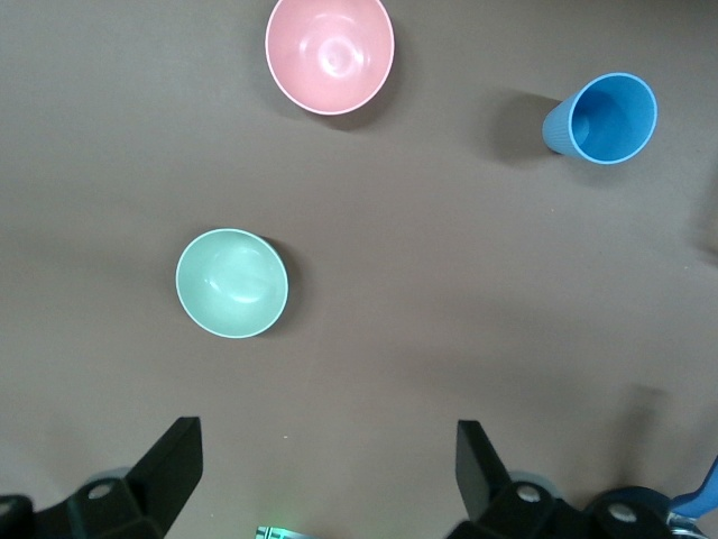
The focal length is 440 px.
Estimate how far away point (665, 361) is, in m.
0.575
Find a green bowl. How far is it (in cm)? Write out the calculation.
Location: (230, 280)
Opposite edges: (176, 283), (287, 283)
Size in the image = 287 - 176 = 111 px
Actual size ~ 13.3 cm
Distance from the camera = focal length * actual size / size in the image = 440 * 13.3 / 111 = 52.7 cm
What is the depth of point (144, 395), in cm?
61.5
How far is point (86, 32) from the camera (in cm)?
50.7
